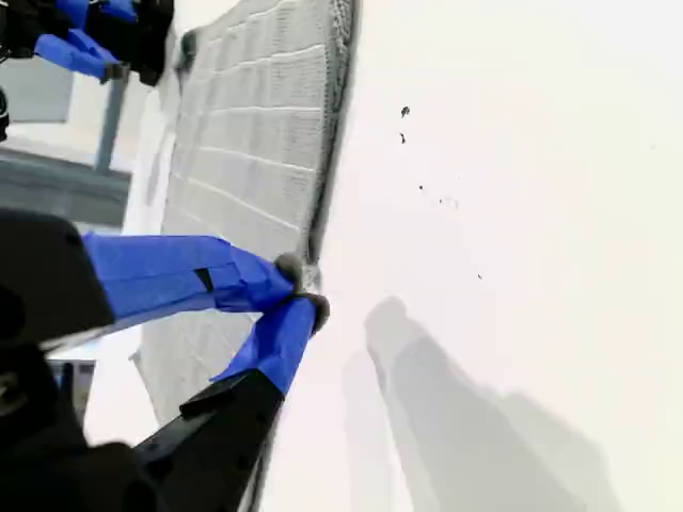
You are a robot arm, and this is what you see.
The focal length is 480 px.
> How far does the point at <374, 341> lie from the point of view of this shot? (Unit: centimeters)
Looks like 15.2 cm.
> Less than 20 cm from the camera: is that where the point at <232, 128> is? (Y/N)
N
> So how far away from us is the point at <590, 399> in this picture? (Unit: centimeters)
Its depth is about 9.2 cm.
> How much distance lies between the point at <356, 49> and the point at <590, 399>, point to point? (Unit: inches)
Straight line: 5.7 in.
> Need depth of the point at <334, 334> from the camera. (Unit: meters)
Estimated at 0.173 m.
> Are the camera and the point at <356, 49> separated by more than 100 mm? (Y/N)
Y
